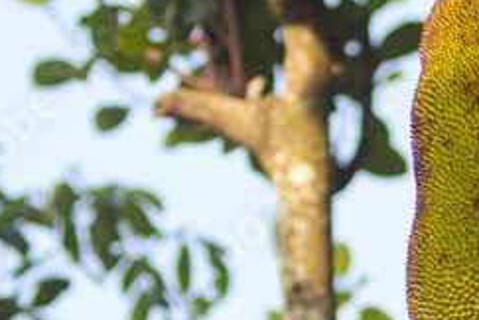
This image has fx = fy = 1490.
Input: Estimate the tree branch seen at (x=219, y=115)'s real width, not how big it looks in the image.
Output: About 0.05 metres.
Input: Tell me the distance from the viewpoint to the tree branch seen at (x=219, y=115).
Output: About 2.06 metres.
